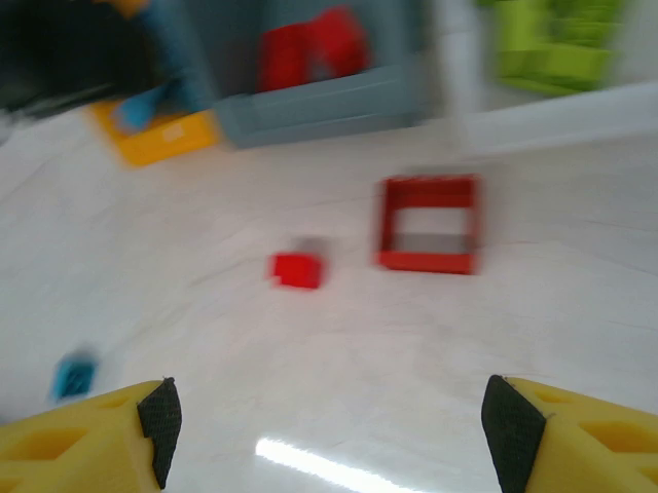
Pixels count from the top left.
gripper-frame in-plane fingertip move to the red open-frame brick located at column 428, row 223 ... 7.1 centimeters right; 3.8 centimeters down
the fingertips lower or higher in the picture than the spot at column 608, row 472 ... higher
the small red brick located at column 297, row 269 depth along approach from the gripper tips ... 18.1 centimeters
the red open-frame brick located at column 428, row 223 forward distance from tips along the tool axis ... 19.7 centimeters
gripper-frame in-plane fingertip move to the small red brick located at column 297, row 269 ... 2.1 centimeters left; 6.7 centimeters down
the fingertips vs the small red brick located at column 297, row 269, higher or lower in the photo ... lower
